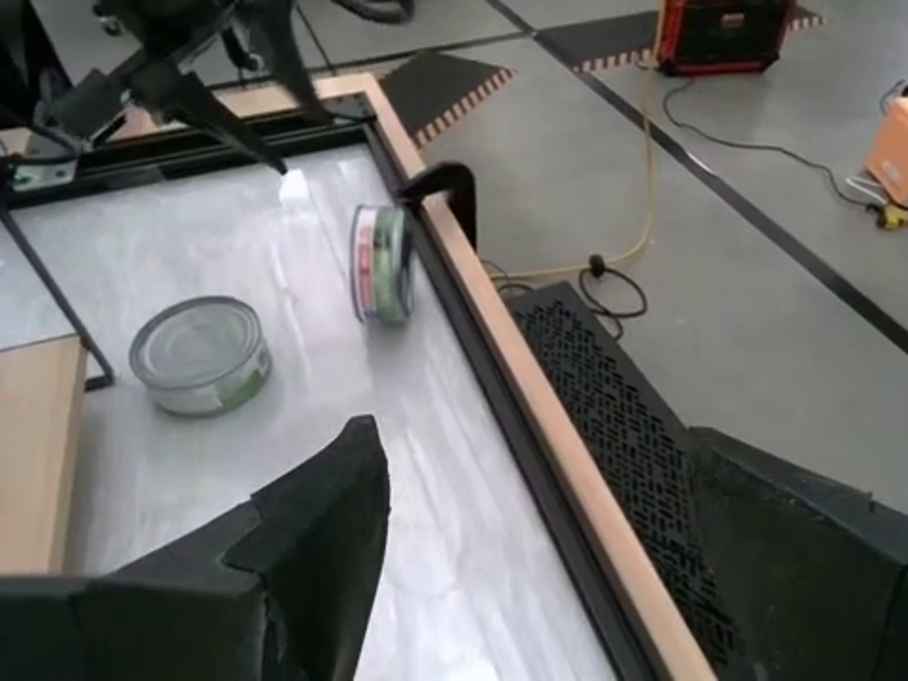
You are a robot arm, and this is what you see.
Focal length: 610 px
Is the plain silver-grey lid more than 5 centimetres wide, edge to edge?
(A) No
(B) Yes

B

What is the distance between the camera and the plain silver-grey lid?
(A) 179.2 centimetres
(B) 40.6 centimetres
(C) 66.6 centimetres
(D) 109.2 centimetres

B

